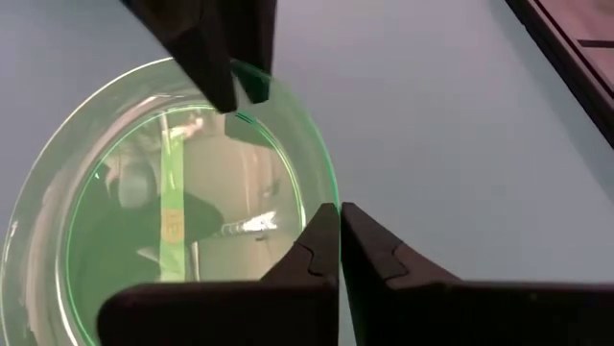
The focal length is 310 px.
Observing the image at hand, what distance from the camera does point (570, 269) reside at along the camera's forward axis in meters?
0.185

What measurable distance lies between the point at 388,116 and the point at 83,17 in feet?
0.851

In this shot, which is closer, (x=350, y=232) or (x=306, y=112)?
(x=350, y=232)

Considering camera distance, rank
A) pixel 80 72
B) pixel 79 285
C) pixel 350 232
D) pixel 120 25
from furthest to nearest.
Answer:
1. pixel 120 25
2. pixel 80 72
3. pixel 79 285
4. pixel 350 232

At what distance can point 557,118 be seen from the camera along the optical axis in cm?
25.2

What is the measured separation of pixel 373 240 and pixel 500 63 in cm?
28.6

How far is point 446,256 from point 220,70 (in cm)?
15.7

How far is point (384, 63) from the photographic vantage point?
263mm

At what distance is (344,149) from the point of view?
8.36 inches

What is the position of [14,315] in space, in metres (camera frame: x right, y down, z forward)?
(-0.127, 0.063, 0.136)

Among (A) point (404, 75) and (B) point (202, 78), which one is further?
(A) point (404, 75)

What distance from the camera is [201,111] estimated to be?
0.531 ft

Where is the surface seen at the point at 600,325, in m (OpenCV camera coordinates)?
(0.034, 0.017, 0.035)

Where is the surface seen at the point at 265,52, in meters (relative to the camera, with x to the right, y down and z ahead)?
(-0.017, -0.052, 0.133)

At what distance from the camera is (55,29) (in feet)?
0.798

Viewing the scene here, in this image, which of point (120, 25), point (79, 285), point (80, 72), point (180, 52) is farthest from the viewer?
point (120, 25)

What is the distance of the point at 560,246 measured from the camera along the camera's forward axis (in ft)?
0.630

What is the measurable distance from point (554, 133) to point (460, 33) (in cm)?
12.7

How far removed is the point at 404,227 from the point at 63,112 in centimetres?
23.1

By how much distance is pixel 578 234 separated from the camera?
198 mm

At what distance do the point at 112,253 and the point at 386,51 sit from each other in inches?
9.91

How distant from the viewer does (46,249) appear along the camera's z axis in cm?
14.3

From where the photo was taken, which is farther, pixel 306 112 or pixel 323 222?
pixel 306 112
